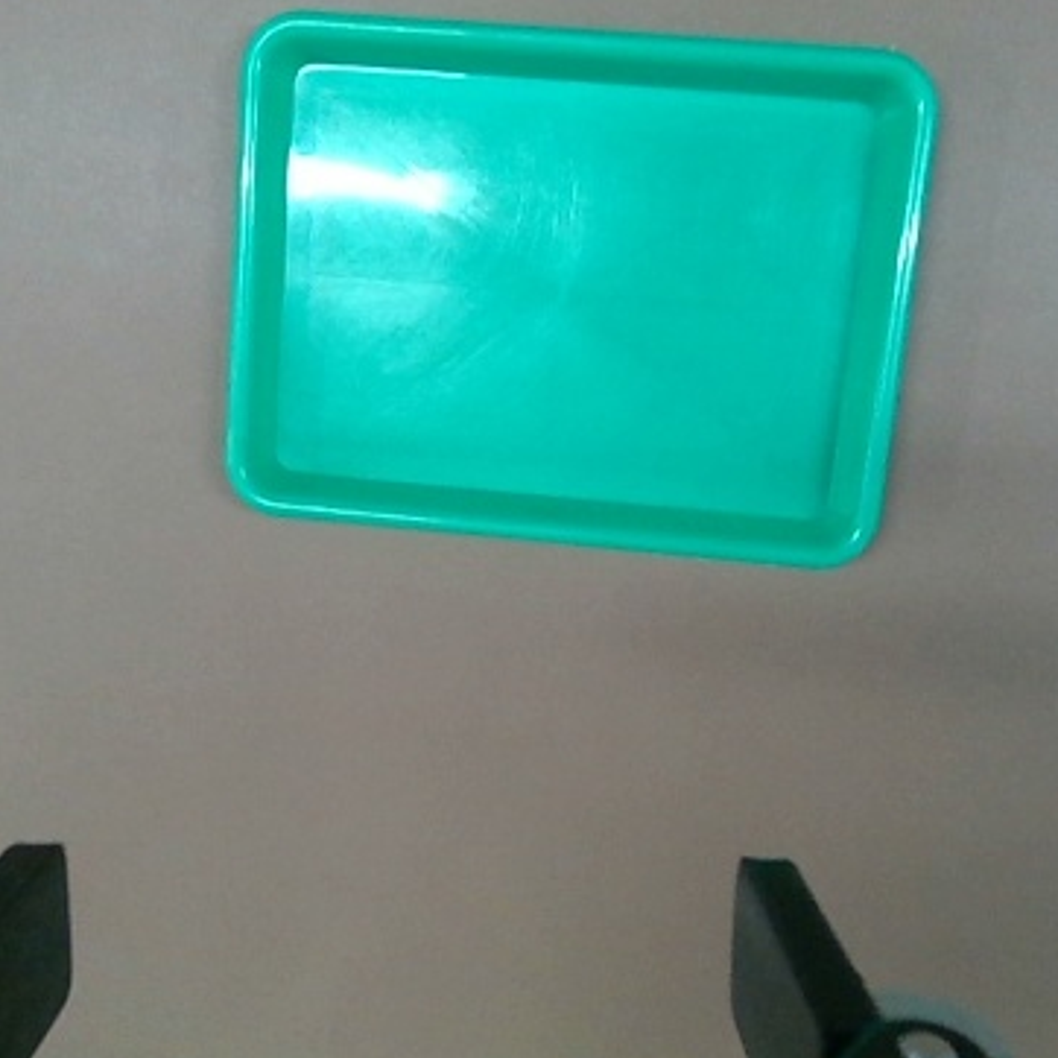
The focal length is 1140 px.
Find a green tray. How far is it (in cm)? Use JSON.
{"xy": [577, 284], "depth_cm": 58.6}
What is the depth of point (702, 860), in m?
0.638
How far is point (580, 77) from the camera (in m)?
0.563
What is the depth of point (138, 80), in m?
0.585
